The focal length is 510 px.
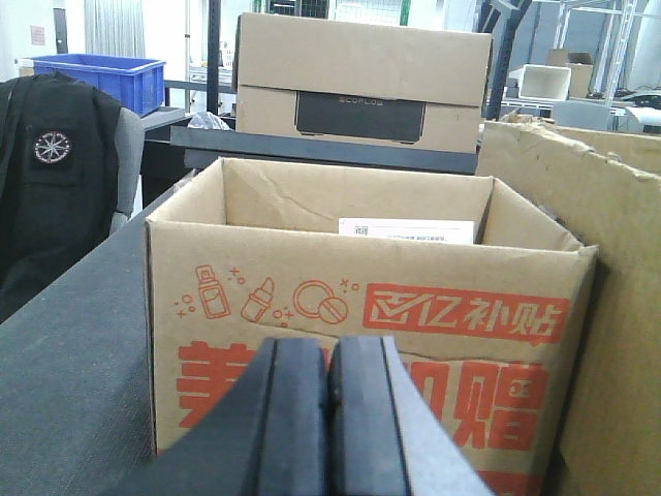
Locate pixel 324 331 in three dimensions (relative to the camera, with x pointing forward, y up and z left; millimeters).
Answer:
(244, -51, -3)

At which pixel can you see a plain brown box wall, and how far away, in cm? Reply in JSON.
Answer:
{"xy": [609, 331], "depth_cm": 22.3}

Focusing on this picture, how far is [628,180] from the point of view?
21.6 cm

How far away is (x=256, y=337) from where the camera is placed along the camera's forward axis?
0.24 meters

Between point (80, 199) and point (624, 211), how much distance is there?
110.9cm

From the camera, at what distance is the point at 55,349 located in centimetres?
41.0

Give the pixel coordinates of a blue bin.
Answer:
[104,72]

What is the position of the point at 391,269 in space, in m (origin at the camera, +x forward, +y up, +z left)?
(0.226, -0.019, -0.032)

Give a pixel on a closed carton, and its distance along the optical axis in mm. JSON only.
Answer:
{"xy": [362, 87], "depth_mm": 880}

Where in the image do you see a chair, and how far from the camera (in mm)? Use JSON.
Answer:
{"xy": [127, 163], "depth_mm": 1172}

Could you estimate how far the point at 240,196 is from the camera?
384 mm

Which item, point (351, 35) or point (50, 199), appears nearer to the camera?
point (351, 35)

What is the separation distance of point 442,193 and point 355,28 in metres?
0.58

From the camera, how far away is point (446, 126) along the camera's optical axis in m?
0.92

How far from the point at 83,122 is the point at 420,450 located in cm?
118.8

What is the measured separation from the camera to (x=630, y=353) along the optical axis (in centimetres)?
20.8

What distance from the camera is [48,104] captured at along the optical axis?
1.09 m

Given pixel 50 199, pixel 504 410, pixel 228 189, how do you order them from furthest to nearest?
1. pixel 50 199
2. pixel 228 189
3. pixel 504 410

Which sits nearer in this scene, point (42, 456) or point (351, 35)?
point (42, 456)

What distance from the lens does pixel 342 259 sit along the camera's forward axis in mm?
227

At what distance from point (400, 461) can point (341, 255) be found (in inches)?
6.27

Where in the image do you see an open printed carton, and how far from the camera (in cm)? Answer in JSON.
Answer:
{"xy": [362, 321], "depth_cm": 23.8}
